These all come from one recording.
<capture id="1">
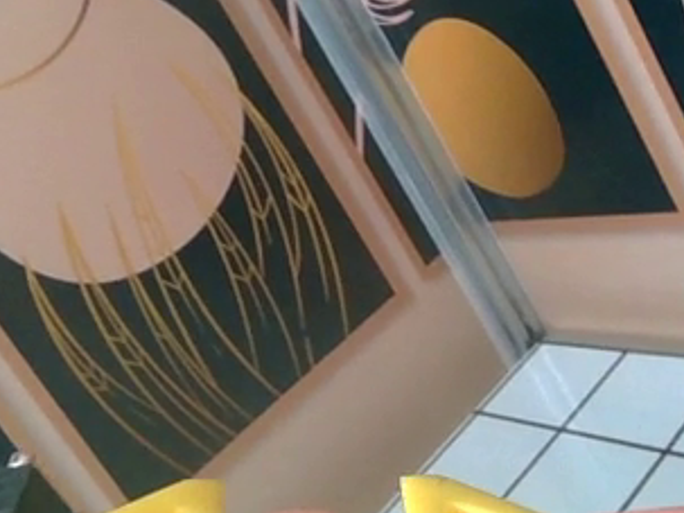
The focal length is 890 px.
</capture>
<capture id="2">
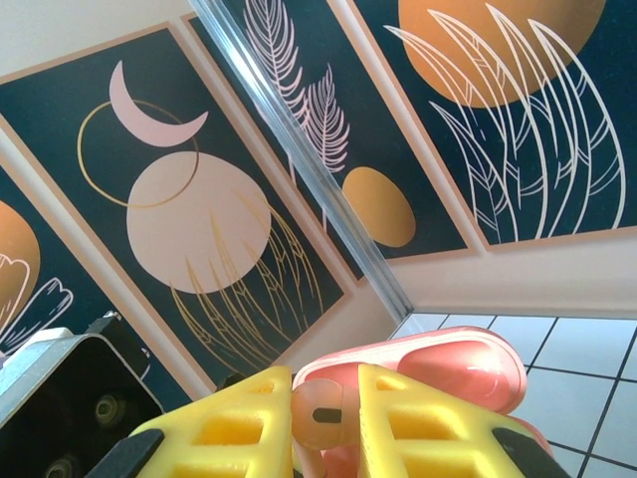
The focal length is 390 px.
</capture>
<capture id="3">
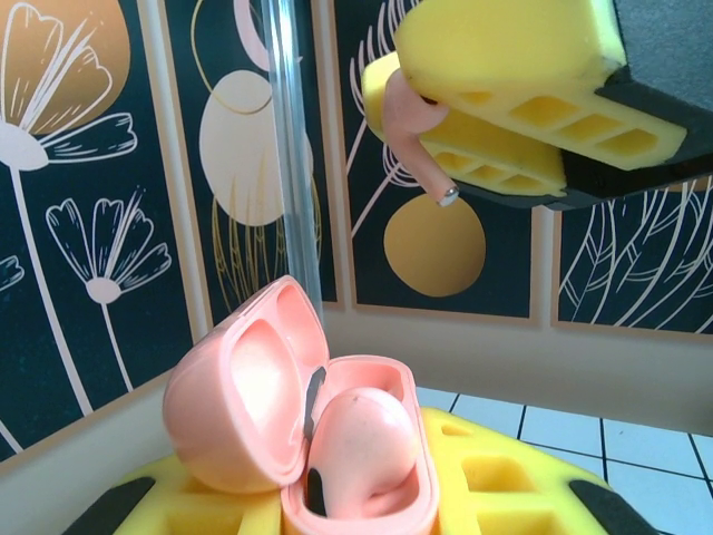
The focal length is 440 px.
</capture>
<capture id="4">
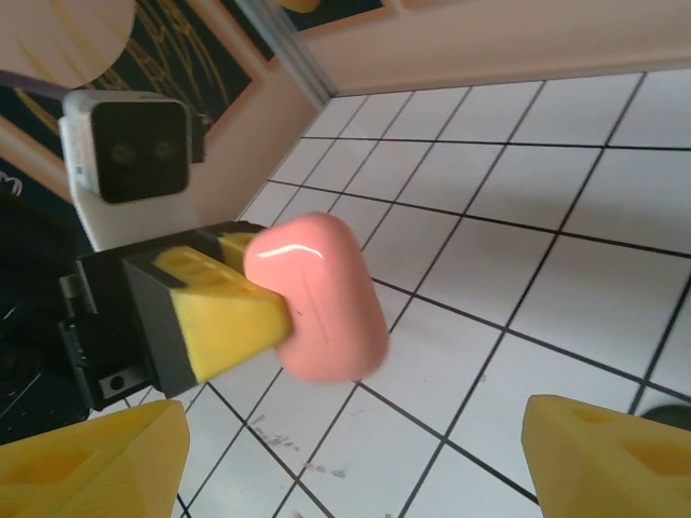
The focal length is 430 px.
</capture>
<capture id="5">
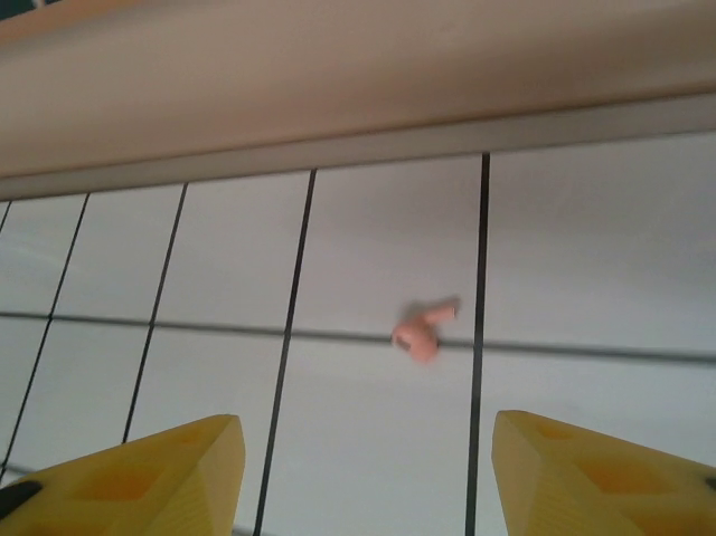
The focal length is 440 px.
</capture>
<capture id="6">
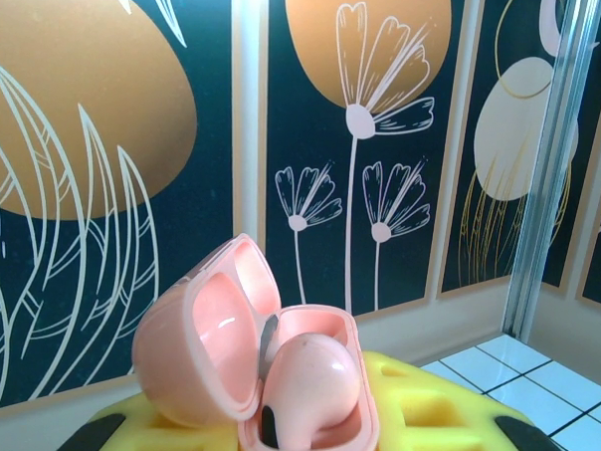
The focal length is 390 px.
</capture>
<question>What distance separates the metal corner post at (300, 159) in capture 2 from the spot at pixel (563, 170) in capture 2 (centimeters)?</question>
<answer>47.6 centimeters.</answer>
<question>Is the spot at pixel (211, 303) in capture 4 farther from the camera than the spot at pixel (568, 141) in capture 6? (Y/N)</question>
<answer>N.</answer>
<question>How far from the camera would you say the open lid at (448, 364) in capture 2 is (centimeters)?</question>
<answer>9.5 centimeters.</answer>
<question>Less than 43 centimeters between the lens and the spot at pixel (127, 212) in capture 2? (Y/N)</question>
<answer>N.</answer>
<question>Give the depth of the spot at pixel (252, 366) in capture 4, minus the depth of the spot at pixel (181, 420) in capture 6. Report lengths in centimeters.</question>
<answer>43.4 centimeters.</answer>
